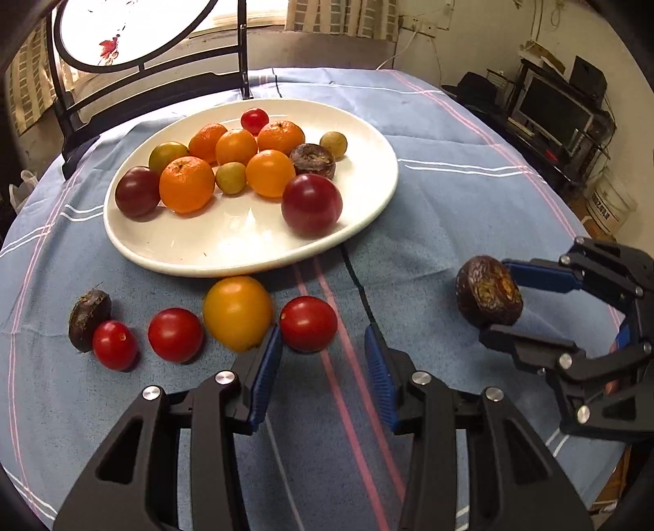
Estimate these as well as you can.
Given the dark brown wrinkled fruit at <489, 297> and the white oval plate at <237, 235>, the farther one from the lens is the white oval plate.
Measured in 3D, the distance from the dark brown wrinkled fruit at <489, 297> to the white oval plate at <237, 235> is 15.7 centimeters.
From the lens, the red tomato at <307, 321> is about 11.2 centimeters away.
